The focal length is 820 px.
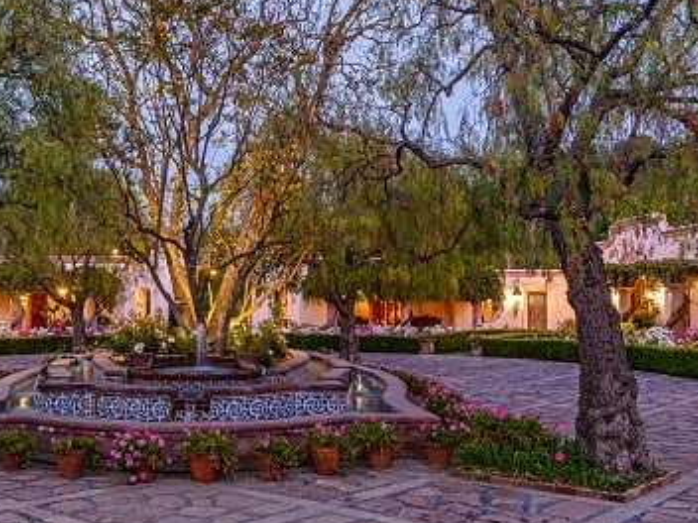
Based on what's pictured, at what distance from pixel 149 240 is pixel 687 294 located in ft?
75.7

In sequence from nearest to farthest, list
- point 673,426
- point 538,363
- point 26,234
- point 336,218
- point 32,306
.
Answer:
point 26,234, point 336,218, point 673,426, point 538,363, point 32,306

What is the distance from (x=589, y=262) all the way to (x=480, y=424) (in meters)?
2.39

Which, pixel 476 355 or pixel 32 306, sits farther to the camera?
pixel 32 306

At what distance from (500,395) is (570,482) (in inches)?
393

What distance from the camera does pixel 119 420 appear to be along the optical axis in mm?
9209

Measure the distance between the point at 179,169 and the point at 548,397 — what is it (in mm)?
9062

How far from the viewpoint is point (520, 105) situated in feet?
27.5

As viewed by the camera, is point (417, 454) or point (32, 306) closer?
point (417, 454)

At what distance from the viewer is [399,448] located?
10.00 metres

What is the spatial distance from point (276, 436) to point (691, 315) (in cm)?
2931

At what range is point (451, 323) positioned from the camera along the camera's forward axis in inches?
1801

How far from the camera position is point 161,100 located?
1507cm

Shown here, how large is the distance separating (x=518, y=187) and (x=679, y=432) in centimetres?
646

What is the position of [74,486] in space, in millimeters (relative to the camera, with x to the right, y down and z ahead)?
(-2804, 2312, 7998)

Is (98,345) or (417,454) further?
(98,345)

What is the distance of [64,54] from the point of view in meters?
8.29

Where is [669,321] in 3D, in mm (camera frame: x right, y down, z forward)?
(12099, 2401, 34362)

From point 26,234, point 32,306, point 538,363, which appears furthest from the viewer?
point 32,306

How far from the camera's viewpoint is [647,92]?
812 cm

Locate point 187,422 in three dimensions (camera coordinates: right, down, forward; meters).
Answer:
(-1.85, 1.85, 9.17)

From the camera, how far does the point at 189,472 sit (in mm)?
8851

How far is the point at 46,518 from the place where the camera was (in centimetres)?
671
